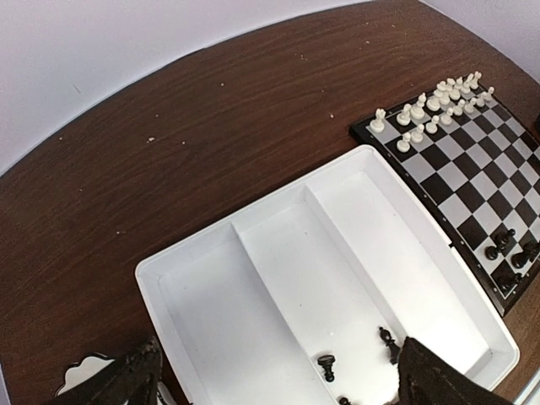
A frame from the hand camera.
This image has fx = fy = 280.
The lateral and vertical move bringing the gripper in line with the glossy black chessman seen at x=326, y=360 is four centimetres to the right and twelve centimetres down.
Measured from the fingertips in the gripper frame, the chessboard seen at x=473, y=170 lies twenty-four centimetres to the right, one centimetre up and twenty-two centimetres forward.
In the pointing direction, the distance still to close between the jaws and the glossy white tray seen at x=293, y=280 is fifteen centimetres.
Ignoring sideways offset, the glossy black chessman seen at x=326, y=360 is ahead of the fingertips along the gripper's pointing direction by eight centimetres.
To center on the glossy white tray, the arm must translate right.
